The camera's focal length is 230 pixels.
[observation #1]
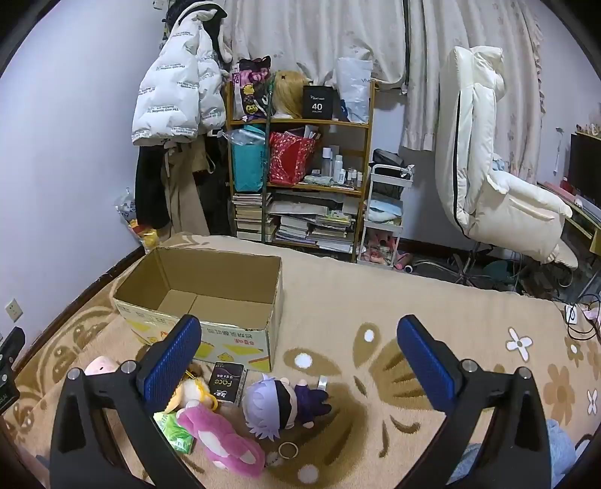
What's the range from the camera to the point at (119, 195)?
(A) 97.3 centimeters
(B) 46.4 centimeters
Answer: (A)
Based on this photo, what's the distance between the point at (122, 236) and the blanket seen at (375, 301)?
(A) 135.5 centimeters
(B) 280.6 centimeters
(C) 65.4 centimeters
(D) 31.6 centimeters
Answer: (A)
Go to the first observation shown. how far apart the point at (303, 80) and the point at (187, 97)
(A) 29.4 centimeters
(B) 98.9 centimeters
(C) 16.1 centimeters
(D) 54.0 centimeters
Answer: (D)
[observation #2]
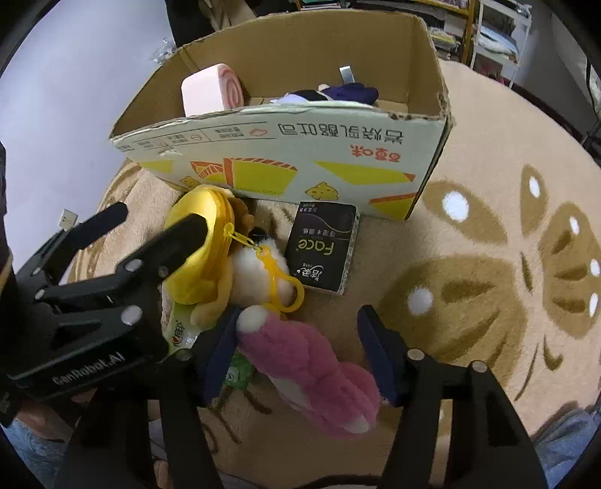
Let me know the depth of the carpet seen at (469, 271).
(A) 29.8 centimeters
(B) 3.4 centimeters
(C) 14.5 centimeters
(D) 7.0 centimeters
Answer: (C)
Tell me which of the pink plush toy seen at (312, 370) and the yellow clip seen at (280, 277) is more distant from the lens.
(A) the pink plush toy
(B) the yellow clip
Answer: (B)
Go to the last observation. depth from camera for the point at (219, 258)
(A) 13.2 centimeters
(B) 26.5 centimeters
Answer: (A)
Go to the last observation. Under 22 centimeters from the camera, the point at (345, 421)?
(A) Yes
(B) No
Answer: (A)
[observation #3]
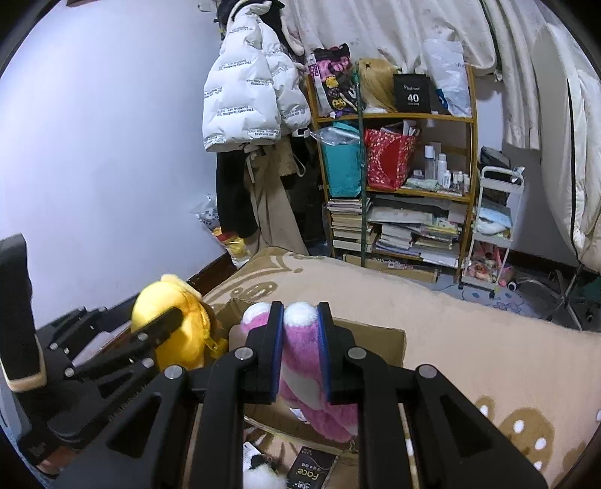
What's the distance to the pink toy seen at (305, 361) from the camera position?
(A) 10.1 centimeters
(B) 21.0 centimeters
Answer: (A)
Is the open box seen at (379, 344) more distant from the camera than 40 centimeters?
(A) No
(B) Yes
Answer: (A)
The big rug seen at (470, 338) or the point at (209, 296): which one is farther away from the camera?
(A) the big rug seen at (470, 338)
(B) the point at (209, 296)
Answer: (B)
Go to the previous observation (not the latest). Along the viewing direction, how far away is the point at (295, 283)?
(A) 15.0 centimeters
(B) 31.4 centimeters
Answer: (A)
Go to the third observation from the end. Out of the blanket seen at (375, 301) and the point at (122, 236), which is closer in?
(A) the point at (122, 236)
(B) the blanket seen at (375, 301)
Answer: (B)
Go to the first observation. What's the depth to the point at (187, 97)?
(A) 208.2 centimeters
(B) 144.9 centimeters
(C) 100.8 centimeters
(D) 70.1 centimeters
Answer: (D)
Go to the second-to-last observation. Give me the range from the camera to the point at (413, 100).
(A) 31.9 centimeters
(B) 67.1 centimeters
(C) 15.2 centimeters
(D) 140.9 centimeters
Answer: (C)
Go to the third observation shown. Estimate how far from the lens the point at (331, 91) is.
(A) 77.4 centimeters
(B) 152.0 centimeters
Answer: (A)
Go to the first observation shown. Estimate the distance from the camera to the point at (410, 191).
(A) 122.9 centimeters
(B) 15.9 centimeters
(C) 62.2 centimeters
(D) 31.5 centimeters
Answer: (A)
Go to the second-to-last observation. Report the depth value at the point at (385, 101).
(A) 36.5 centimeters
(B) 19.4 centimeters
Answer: (B)
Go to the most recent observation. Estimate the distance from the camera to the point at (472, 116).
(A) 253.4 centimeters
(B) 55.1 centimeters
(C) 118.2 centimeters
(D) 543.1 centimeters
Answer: (B)
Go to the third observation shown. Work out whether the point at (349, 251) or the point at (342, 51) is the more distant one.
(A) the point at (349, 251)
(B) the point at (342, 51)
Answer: (A)
